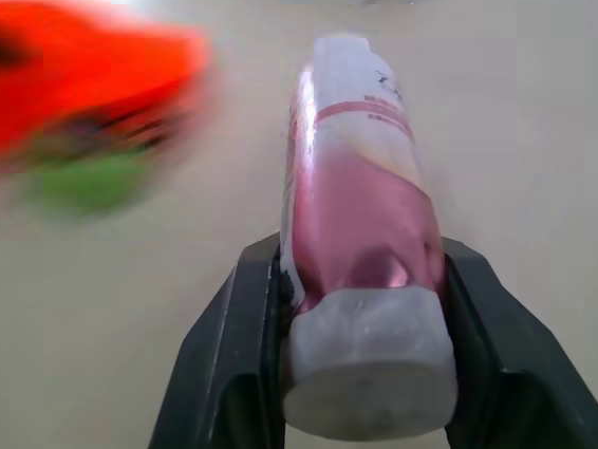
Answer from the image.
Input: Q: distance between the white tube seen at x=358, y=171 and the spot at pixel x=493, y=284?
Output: 30 millimeters
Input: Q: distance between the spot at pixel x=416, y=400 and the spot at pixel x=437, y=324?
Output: 12 millimeters
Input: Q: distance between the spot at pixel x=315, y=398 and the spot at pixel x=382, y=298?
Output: 19 millimeters
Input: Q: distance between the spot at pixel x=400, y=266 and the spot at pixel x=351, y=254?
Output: 8 millimeters
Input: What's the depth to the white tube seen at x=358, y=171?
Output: 77 millimeters
